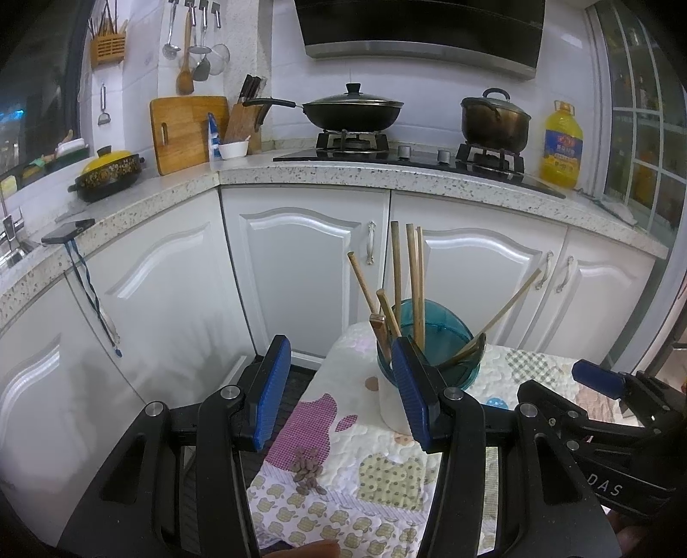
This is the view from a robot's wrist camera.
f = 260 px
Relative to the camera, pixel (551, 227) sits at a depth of 0.449 metres.
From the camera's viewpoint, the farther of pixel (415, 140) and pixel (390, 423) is pixel (415, 140).
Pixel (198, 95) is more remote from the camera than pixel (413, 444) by 0.413 metres.
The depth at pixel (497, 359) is 0.389 metres.
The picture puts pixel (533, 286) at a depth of 0.537 metres.
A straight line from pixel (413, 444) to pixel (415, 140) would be 1.022 metres long.
